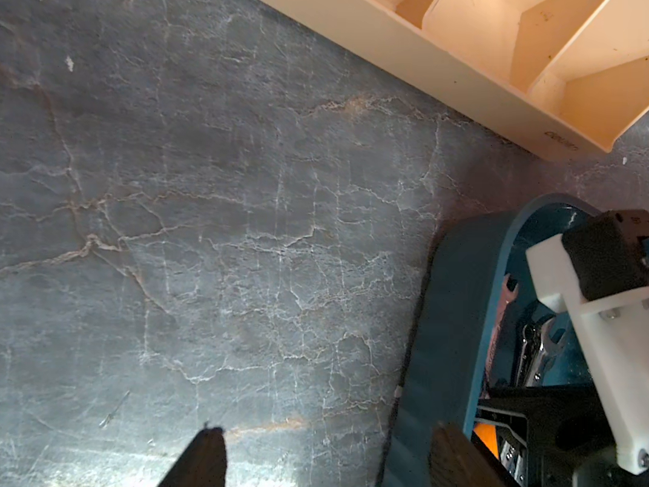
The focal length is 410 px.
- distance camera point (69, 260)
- 176 mm
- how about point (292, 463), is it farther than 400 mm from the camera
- No
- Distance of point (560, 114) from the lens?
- 302 mm
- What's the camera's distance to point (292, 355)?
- 220 mm
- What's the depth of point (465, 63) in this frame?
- 209 mm
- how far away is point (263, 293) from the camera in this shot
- 213 mm
